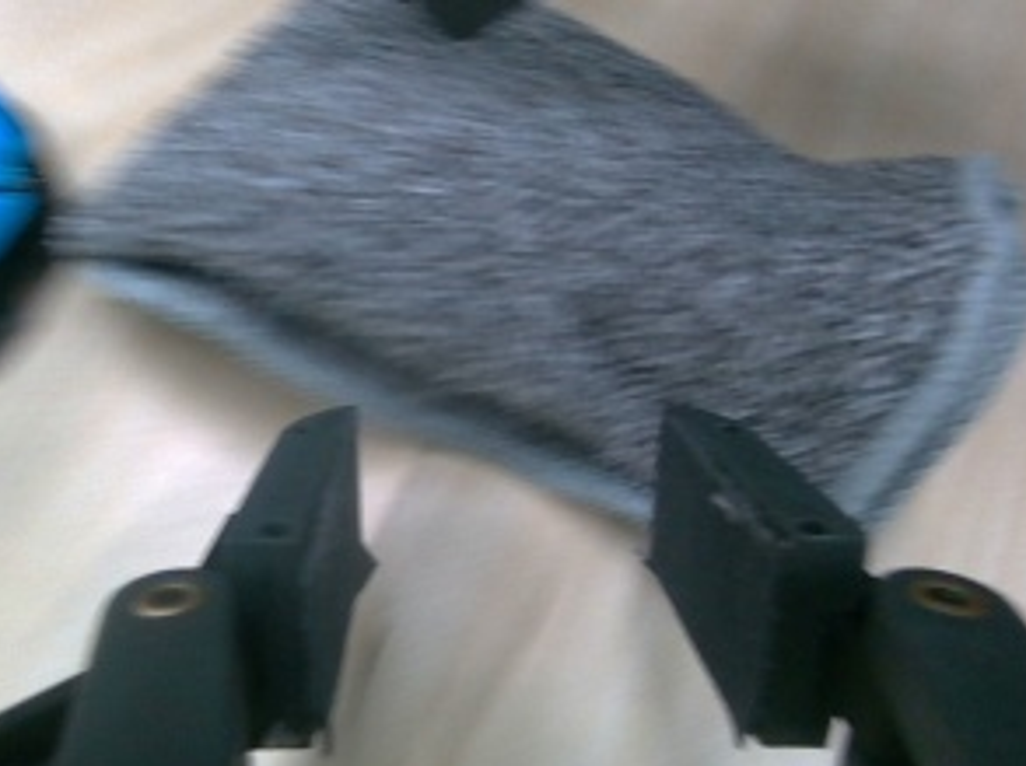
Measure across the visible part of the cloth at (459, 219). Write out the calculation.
Real size ≈ 16.5 cm
Edge pixels: (172, 121), (984, 398)
Size in pixels = √((984 − 172)² + (398 − 121)²) = 858 px
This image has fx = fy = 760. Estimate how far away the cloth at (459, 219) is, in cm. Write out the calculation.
Distance = focal length × real size ÷ size in pixels = 760 × 16.5 ÷ 858 = 14.6 cm
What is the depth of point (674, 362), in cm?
13.1
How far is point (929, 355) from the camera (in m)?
0.149
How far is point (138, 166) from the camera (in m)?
0.126
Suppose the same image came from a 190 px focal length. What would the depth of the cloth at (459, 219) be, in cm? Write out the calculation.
Distance = focal length × real size ÷ size in pixels = 190 × 16.5 ÷ 858 = 3.7 cm
